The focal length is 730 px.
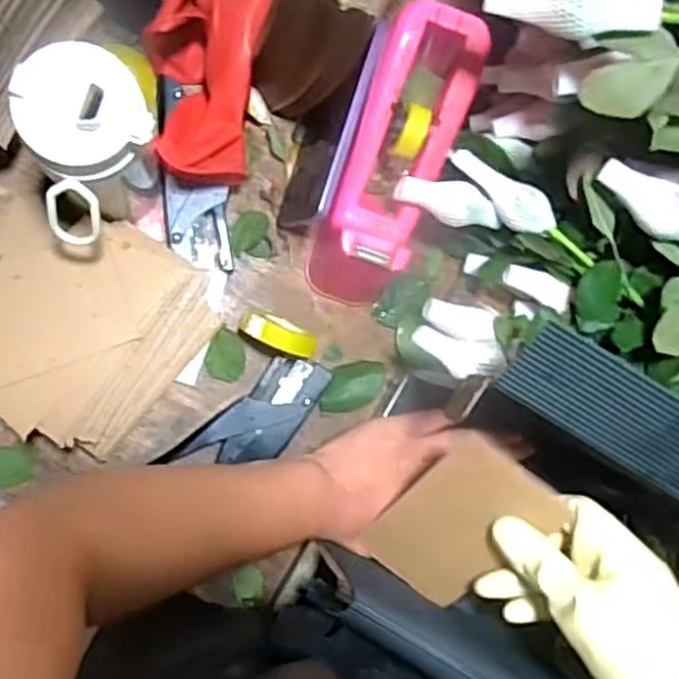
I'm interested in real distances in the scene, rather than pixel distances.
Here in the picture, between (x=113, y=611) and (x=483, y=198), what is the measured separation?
365 millimetres

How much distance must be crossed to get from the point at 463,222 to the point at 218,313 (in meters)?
0.20

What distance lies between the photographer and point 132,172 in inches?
20.28

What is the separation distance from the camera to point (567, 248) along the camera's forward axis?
0.52 meters

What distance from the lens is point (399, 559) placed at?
0.54 m

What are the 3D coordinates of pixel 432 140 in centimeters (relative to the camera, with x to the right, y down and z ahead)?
(6.4, -13.9, 51.8)

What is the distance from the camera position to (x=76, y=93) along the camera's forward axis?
0.37 metres

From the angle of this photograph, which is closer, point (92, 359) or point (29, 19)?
point (29, 19)

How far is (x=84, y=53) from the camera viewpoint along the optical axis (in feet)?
1.23

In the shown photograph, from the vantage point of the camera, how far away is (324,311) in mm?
590

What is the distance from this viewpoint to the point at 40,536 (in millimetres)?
314

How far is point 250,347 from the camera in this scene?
576 millimetres

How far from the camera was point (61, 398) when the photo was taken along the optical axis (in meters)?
0.49

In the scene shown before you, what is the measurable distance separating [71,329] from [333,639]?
0.27m

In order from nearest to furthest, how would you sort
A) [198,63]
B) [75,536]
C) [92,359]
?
1. [75,536]
2. [92,359]
3. [198,63]

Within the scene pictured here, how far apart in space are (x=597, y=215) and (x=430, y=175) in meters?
0.12

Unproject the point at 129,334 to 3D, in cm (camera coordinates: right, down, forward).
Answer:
(-14.4, -0.4, 49.3)

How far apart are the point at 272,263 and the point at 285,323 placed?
6.6 centimetres

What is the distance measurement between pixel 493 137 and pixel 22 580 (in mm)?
437

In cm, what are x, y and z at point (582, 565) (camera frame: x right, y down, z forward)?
(14.5, 13.6, 45.7)

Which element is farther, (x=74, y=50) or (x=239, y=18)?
(x=239, y=18)

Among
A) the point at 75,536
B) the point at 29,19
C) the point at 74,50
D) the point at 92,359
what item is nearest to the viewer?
the point at 75,536

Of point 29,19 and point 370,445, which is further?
point 370,445
